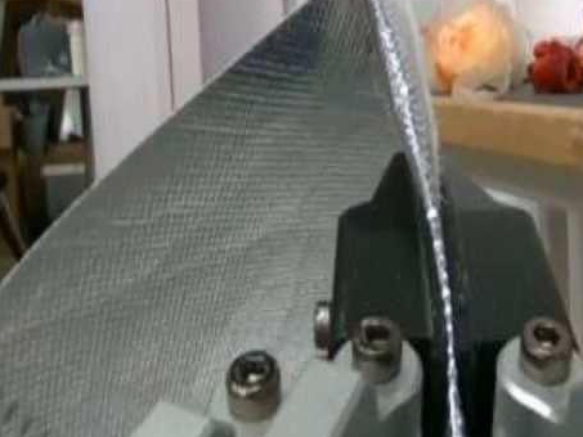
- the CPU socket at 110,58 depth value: can't see any CPU socket
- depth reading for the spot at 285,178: 16.7 cm
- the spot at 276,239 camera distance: 17.2 cm
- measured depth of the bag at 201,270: 17.3 cm
